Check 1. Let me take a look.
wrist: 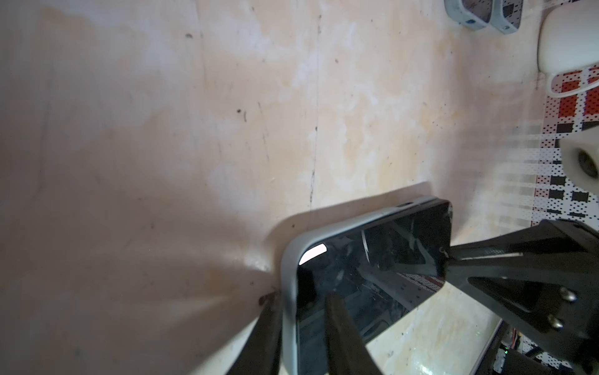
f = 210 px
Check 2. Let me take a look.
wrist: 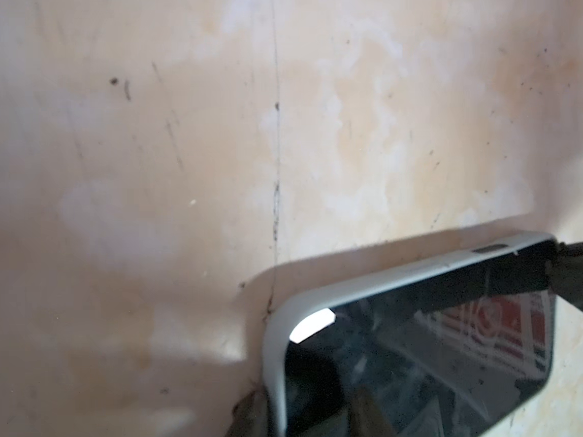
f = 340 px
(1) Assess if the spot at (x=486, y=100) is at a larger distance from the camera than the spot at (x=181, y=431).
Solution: Yes
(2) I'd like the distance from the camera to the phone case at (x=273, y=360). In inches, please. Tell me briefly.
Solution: Approximately 3.5 inches.
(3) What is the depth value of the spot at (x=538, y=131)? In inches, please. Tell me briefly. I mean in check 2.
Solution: The depth is 6.0 inches.
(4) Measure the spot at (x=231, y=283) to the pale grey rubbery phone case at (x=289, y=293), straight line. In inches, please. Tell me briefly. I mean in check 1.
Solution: Just about 1.0 inches.
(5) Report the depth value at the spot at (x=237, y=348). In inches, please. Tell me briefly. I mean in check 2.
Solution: Around 3.7 inches.
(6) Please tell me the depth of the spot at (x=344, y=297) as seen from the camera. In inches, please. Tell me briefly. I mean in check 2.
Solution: Somewhere near 3.8 inches.
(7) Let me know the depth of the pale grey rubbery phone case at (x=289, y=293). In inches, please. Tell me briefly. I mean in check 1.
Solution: 3.6 inches, roughly.
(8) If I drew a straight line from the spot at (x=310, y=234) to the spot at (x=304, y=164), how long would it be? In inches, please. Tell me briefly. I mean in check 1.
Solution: My estimate is 1.2 inches.
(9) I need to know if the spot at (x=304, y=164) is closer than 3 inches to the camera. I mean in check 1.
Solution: No
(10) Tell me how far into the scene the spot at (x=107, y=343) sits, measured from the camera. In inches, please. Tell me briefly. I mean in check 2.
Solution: Maybe 3.2 inches.
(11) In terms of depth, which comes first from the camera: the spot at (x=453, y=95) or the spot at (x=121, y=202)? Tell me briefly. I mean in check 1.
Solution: The spot at (x=121, y=202) is the nearer one.
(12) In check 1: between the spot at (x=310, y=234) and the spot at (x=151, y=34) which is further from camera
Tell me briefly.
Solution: The spot at (x=310, y=234), I'd say.
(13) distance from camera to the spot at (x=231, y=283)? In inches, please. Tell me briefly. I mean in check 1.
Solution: The spot at (x=231, y=283) sits about 3.5 inches away.
